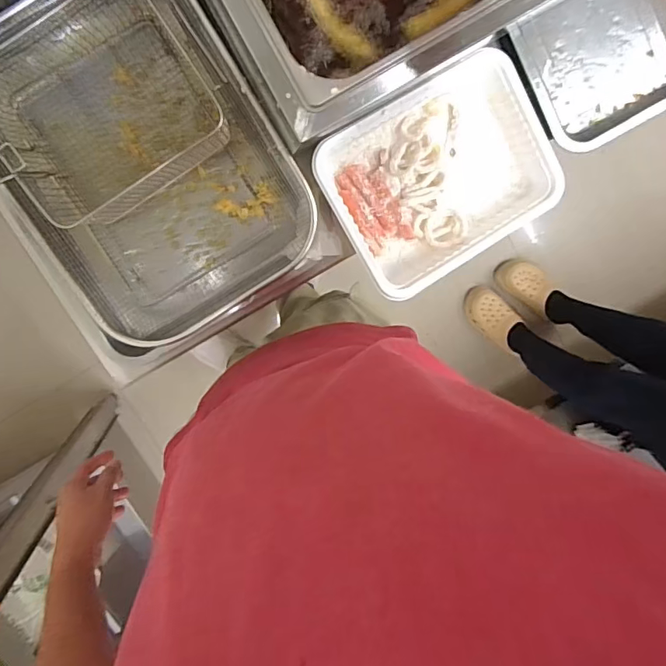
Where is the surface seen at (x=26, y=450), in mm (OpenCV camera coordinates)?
(-997, 370, 1591)

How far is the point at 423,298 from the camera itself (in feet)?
4.830

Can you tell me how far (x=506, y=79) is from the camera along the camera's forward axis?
0.541 m

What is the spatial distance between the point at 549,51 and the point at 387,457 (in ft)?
1.828

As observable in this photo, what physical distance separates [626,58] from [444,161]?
259 mm

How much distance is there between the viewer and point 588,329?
1.351 metres

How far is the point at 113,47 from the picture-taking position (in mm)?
486

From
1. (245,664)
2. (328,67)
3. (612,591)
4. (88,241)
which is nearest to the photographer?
(612,591)

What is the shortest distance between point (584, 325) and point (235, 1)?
1.260 m

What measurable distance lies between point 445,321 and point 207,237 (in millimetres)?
1030

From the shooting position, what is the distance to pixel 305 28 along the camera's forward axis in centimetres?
44.3

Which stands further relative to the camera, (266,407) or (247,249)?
(247,249)

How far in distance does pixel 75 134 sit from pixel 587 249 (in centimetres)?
144.8

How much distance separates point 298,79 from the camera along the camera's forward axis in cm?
38.9

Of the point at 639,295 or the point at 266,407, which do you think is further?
the point at 639,295

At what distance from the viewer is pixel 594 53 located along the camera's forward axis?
0.592m

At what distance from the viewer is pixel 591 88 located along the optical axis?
0.602 metres

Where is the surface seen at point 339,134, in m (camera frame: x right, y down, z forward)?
(0.007, -0.213, 0.501)

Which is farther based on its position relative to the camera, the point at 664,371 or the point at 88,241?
the point at 664,371

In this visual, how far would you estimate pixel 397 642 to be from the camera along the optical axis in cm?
21.1

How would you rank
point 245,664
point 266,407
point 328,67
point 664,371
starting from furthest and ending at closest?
point 664,371 → point 328,67 → point 266,407 → point 245,664

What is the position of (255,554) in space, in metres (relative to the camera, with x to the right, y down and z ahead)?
(-0.042, 0.113, 0.275)

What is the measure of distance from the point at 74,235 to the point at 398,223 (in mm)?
377
